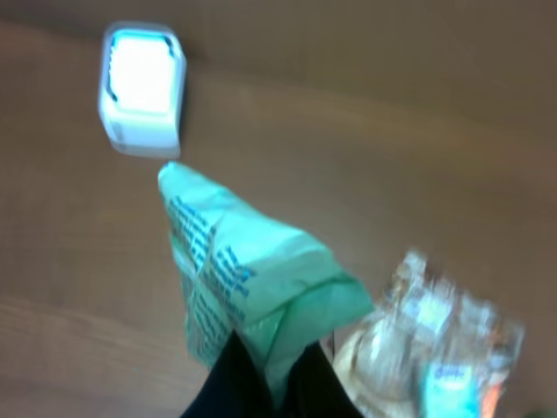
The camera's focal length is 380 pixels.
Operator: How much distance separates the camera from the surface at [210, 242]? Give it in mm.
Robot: 96 mm
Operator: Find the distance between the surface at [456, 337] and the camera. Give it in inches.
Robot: 16.4 in
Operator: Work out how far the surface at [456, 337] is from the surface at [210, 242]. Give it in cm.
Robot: 40.8 cm
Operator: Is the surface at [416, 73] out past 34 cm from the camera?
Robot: yes
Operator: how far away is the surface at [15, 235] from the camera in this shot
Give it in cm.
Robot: 44.8 cm
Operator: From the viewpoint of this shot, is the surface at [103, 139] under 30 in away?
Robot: yes
